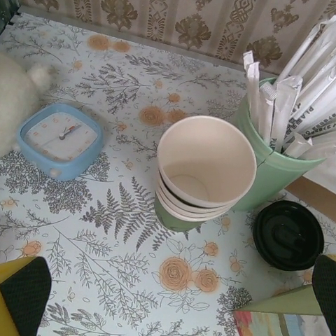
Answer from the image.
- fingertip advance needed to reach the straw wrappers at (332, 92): 7.3 in
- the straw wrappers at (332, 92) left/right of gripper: right
